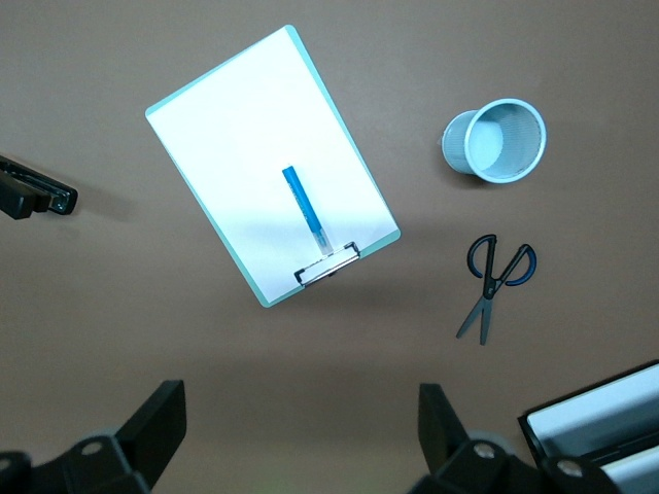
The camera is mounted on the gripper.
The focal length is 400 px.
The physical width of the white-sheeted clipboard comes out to 22.3 cm.
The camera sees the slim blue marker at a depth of 53.1 cm.
